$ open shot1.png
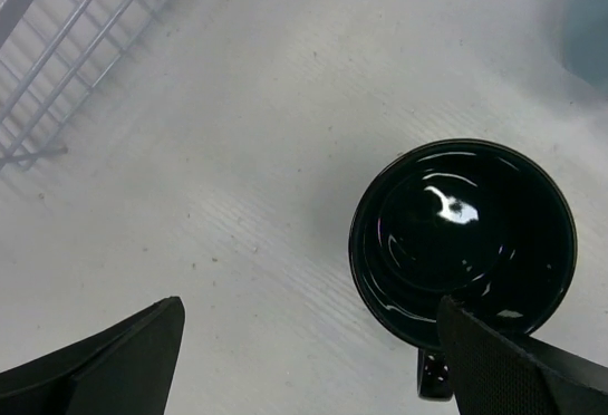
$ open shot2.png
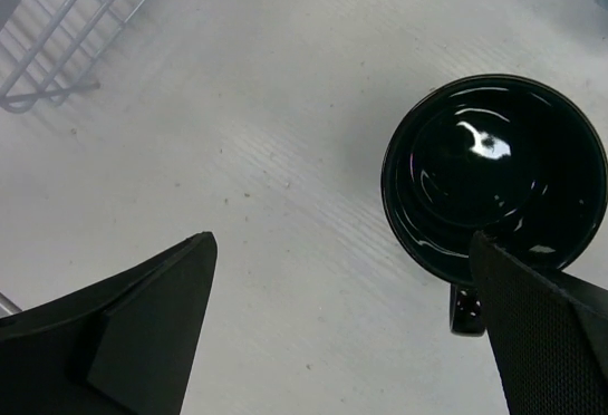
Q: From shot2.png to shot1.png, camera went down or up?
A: up
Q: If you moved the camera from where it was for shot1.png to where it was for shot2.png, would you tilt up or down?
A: down
